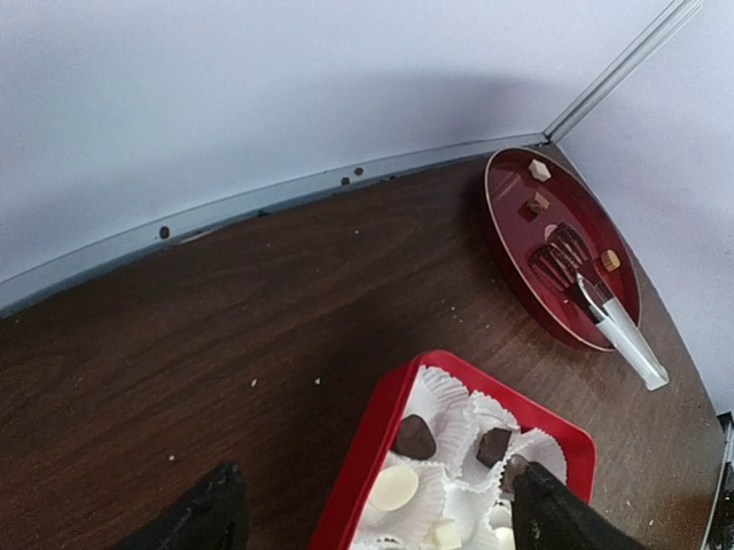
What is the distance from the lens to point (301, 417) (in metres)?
0.24

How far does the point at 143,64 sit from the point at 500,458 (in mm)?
344

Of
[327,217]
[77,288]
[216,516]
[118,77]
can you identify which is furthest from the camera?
[327,217]

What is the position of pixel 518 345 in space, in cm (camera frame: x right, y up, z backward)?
(13.9, -5.8, -35.8)

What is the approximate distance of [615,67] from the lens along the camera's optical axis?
0.52 meters

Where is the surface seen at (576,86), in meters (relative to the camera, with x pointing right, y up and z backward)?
(0.341, 0.343, -0.541)

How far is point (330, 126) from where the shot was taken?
31.1cm

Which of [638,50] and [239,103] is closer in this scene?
[239,103]

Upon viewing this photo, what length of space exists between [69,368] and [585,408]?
1.512 ft

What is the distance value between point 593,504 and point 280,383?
333 mm

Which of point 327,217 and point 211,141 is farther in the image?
point 327,217

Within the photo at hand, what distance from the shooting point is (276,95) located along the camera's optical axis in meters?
0.24

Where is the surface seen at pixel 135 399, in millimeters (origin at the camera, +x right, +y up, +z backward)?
(-149, -70, -201)

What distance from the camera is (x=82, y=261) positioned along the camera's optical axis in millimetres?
224

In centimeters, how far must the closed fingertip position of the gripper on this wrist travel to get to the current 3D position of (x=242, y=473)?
15.8

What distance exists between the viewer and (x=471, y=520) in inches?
9.27

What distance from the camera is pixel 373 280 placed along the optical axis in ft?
1.04

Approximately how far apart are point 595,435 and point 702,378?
0.48 meters

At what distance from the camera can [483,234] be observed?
0.41 meters

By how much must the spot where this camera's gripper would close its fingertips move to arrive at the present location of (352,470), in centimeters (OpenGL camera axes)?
(-1.6, -5.7, -12.0)

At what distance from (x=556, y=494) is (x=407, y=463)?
179mm

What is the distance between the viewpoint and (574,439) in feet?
0.91

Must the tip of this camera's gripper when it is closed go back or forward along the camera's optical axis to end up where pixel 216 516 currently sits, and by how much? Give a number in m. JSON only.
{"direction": "back", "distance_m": 0.019}

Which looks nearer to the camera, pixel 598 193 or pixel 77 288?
pixel 77 288

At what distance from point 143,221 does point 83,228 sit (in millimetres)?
51

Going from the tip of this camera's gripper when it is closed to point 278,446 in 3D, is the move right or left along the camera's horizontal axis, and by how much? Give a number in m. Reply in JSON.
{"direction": "left", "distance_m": 0.064}

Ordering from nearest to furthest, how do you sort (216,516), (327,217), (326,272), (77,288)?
(216,516) < (77,288) < (326,272) < (327,217)
